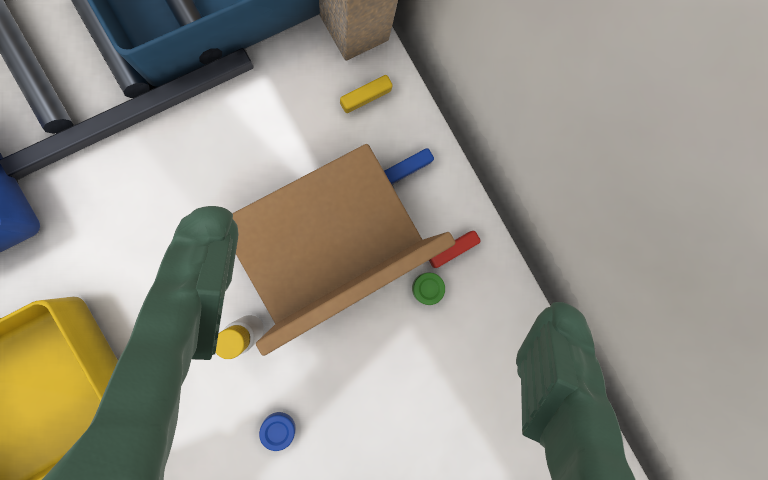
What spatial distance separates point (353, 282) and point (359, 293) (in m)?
0.033

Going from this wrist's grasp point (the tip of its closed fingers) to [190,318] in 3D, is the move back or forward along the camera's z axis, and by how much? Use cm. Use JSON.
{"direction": "back", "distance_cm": 4.9}

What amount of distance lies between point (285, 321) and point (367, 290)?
0.068 meters

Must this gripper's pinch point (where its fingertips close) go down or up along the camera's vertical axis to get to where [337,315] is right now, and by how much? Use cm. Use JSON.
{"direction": "down", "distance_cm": 5.3}

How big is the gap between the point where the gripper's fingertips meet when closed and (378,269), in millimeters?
132

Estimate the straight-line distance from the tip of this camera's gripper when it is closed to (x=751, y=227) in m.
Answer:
0.190

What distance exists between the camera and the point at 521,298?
0.389 meters

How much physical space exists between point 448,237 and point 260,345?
0.440 ft

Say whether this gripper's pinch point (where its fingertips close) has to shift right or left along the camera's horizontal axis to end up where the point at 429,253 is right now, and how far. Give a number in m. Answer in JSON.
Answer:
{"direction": "right", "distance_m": 0.028}

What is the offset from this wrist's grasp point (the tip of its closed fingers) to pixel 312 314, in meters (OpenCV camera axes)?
(-0.045, 0.028, 0.107)

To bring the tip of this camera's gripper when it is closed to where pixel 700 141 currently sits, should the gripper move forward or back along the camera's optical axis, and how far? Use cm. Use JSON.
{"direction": "forward", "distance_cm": 6.0}

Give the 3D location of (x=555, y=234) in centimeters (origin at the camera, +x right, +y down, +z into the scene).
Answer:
(15.5, -0.5, 35.7)

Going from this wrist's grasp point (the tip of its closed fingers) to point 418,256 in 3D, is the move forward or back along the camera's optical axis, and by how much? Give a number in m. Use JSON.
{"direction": "forward", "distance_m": 0.117}

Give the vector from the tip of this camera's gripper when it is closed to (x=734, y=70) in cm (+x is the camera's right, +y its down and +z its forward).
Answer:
(14.7, -8.9, 3.2)

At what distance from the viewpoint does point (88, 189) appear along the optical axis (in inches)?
13.70

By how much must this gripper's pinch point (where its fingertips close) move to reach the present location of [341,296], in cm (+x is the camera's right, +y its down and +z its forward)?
(-2.7, 1.8, 11.0)

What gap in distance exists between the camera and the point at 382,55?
1.275ft

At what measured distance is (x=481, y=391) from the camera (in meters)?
0.378

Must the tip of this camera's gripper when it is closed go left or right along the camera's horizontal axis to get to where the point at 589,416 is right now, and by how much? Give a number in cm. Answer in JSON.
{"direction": "right", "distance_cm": 4.7}

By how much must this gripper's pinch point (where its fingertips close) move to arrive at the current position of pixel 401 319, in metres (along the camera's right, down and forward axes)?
(0.016, 0.058, 0.239)
